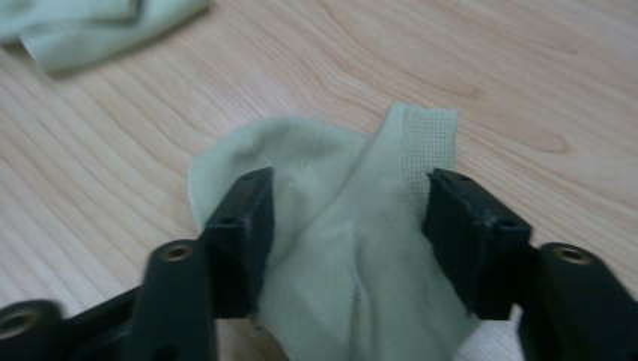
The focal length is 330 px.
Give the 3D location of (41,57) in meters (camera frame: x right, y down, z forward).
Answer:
(-0.108, -0.048, 0.127)

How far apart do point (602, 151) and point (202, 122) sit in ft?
0.55

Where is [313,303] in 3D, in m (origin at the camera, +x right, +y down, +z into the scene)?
(-0.001, 0.031, 0.084)

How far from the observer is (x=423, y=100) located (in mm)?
145

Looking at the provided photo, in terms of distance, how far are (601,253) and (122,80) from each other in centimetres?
19.7

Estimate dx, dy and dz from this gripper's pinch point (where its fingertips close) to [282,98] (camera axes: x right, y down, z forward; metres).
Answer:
(-0.024, -0.041, 0.027)

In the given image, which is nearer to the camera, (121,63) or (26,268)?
(26,268)

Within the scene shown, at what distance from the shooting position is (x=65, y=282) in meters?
0.10

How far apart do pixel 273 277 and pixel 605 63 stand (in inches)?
7.78

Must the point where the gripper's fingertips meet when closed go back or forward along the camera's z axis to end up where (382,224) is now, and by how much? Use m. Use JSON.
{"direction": "back", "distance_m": 0.017}

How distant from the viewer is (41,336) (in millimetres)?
50

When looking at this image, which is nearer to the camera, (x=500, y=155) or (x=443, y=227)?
(x=443, y=227)

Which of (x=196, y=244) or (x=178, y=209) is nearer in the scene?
(x=196, y=244)

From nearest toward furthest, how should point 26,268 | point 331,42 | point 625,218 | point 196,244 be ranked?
point 196,244 < point 26,268 < point 625,218 < point 331,42

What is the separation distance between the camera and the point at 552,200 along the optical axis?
125 millimetres

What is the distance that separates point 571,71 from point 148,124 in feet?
0.65

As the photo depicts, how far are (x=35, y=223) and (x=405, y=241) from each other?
0.12 meters

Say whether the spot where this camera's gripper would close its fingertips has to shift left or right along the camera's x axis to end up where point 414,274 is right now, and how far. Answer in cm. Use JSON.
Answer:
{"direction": "right", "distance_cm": 1.8}

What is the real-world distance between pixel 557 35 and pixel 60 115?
24.0 cm

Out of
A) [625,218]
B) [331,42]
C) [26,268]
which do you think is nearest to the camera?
[26,268]

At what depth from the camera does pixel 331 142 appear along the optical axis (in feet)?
0.35

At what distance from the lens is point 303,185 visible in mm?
101

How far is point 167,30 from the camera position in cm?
15.3

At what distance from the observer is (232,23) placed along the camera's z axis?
159mm

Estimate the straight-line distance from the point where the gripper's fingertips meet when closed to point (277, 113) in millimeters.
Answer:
48

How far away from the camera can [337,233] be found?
94mm

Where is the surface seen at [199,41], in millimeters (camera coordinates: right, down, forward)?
(-55, -65, 152)
